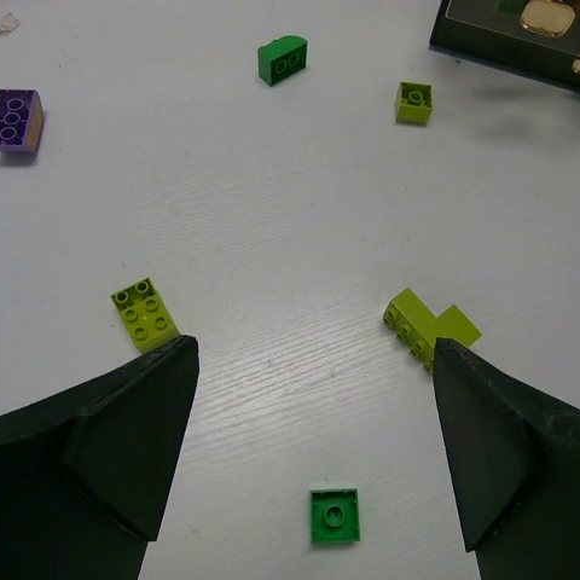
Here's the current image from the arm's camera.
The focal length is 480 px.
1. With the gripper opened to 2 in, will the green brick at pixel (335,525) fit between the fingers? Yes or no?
Yes
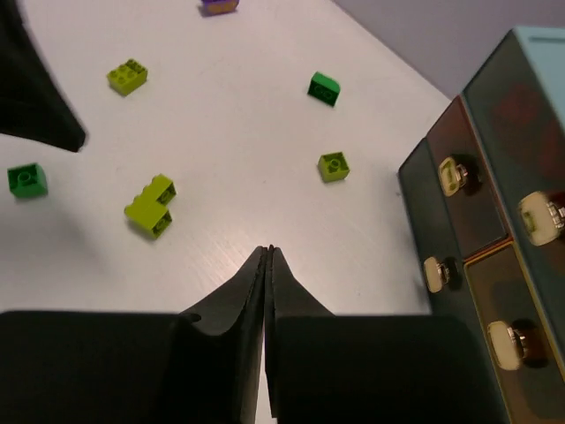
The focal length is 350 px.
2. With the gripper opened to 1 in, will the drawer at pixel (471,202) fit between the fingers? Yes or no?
No
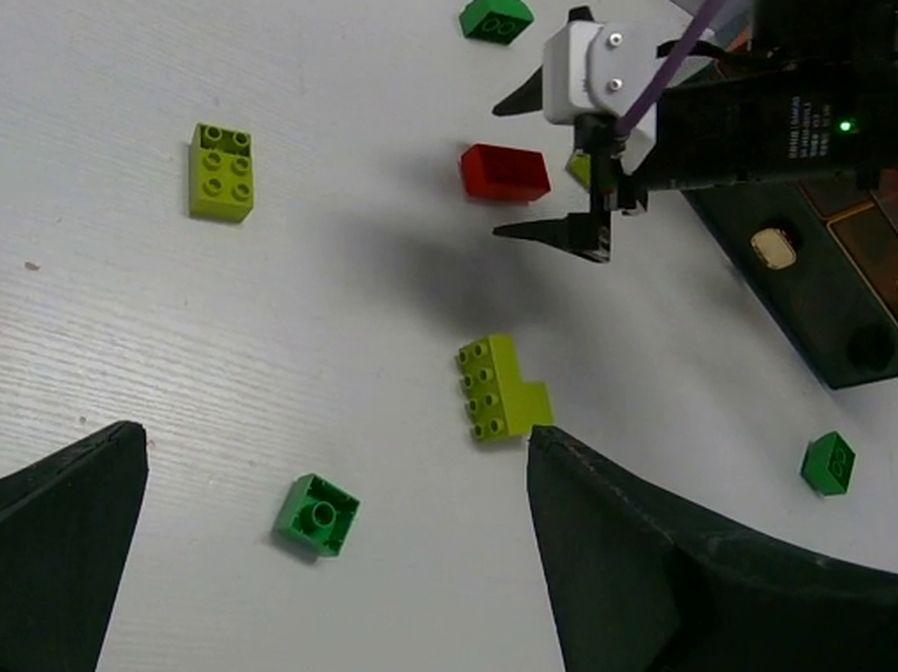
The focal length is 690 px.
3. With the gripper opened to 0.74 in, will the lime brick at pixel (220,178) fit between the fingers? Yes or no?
No
